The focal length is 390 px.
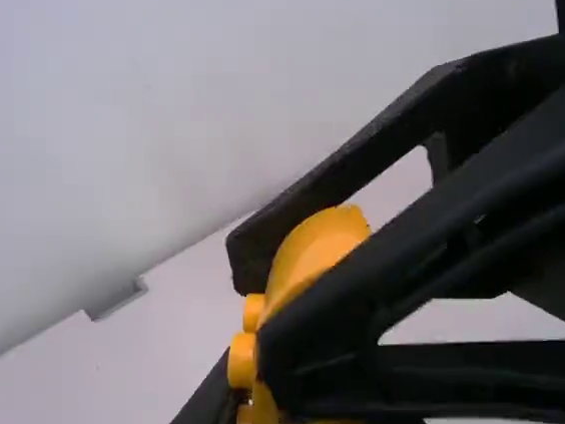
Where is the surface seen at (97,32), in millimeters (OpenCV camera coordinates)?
(-171, -166, 370)

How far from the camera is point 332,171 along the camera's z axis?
8.9cm

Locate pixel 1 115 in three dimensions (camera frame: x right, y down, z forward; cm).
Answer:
(-24.2, -8.3, 34.4)

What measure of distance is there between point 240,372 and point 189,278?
1.366ft

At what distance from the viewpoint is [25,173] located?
1.225 ft

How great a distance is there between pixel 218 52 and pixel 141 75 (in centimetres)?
9.8

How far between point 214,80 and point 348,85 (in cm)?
25.4

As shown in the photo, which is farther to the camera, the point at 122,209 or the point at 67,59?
the point at 122,209

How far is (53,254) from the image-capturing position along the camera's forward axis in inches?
16.46

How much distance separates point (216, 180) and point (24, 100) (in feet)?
0.77

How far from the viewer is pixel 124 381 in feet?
1.18

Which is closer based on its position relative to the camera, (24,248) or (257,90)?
(24,248)

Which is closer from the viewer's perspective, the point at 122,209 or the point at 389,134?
the point at 389,134

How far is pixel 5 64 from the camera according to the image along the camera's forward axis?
33.4 centimetres

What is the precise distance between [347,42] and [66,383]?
56.4 cm

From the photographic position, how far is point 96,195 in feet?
1.40

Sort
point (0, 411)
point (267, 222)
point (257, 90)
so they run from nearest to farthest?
point (267, 222)
point (0, 411)
point (257, 90)

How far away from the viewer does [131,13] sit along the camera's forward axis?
38.3 cm

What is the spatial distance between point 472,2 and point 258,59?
54.5 centimetres

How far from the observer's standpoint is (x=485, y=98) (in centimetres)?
9.6

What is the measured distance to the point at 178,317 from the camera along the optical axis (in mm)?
417

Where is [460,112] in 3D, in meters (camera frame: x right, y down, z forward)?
(0.044, -0.024, 0.095)

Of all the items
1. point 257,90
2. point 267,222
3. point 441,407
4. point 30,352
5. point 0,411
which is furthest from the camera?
point 257,90
